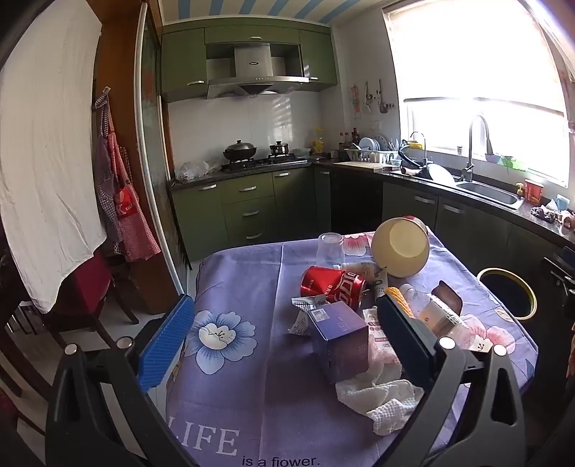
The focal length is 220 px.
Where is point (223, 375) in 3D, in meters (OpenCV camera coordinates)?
(-0.090, 0.203, 0.265)

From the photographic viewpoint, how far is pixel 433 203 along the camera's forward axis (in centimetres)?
89.0

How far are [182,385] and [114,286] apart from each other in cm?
132.2

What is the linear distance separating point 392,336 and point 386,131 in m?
2.003

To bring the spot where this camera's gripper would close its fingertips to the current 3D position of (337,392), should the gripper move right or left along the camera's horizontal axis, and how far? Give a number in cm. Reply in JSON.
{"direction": "right", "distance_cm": 6.5}

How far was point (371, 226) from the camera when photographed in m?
1.412

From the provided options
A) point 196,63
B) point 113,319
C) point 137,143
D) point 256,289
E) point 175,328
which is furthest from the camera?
point 196,63

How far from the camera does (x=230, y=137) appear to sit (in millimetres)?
2060

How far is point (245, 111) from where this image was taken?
6.629 ft

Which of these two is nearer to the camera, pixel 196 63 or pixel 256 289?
pixel 256 289

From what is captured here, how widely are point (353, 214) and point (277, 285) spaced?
4.112 feet

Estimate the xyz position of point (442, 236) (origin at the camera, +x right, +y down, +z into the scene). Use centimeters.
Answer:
(76.3, 0.4, 87.8)

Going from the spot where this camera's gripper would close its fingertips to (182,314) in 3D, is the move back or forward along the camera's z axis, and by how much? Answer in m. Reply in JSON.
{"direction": "back", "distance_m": 0.037}

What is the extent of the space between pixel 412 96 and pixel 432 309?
71.62 inches

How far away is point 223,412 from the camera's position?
208mm

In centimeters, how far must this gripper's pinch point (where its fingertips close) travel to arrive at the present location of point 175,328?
6.8

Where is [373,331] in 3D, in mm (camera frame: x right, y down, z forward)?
(125, 137, 277)

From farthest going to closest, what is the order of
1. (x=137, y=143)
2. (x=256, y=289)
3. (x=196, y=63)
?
(x=196, y=63) → (x=137, y=143) → (x=256, y=289)

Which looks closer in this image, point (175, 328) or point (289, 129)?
point (175, 328)

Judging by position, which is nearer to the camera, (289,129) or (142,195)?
(142,195)

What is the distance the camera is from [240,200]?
1833mm

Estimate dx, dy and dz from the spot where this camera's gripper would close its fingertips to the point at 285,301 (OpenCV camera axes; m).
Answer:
(0.000, 0.092, 0.283)

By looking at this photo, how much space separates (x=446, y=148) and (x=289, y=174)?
53.01 inches

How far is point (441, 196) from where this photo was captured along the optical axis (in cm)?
83.8

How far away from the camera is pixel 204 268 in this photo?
0.528 m

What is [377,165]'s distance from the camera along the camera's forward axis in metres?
1.376

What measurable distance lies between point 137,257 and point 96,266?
0.276 m
